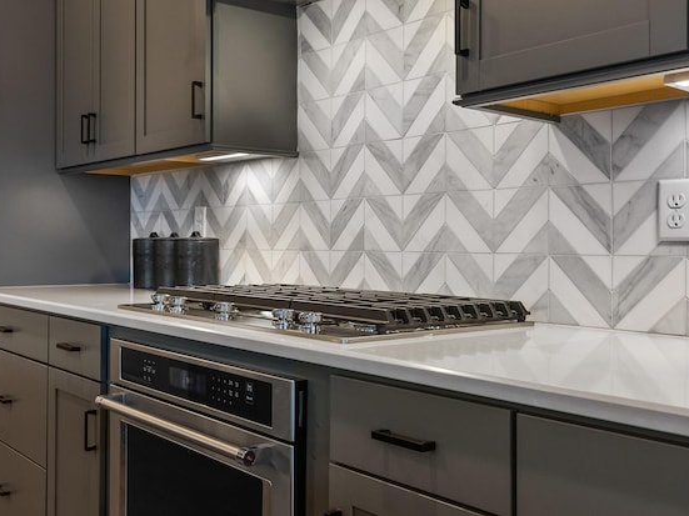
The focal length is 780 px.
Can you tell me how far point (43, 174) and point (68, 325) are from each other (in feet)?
3.70

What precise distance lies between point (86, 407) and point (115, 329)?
287 millimetres

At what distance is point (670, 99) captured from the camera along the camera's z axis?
1.54 m

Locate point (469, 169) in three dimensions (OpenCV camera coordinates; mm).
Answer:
(310, -220, 1951)

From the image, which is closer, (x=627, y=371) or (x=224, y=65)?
(x=627, y=371)

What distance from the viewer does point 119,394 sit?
6.39ft

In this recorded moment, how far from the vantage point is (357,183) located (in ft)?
7.43

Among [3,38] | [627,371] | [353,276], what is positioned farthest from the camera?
[3,38]

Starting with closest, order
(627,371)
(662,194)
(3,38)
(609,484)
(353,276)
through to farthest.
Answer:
(609,484)
(627,371)
(662,194)
(353,276)
(3,38)

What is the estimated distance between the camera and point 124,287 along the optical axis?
3023mm

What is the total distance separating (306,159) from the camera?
2441 millimetres

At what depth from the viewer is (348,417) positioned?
4.30ft

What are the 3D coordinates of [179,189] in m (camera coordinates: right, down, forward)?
(-0.65, -0.27, 3.05)

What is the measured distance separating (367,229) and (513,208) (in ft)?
1.66

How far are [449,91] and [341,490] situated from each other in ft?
3.59

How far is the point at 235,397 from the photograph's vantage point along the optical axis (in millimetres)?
1548

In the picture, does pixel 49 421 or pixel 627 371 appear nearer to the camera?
pixel 627 371

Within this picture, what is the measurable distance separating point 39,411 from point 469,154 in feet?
4.93

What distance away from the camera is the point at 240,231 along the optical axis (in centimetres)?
273

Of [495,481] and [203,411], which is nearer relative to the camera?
[495,481]

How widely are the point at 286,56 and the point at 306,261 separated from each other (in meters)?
0.65

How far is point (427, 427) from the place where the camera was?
1166mm

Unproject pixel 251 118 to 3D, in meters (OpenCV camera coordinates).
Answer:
(-0.28, -0.42, 2.35)
